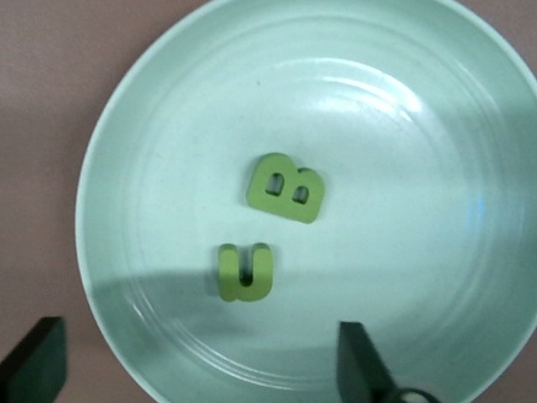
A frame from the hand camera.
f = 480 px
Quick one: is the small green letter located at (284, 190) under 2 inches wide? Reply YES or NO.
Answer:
YES
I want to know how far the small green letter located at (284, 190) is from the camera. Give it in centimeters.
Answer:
20 centimeters
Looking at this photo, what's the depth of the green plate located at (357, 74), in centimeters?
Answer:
20 centimeters
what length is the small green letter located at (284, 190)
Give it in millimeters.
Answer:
31 millimeters
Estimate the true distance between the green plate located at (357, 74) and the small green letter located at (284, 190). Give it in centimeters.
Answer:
6 centimeters
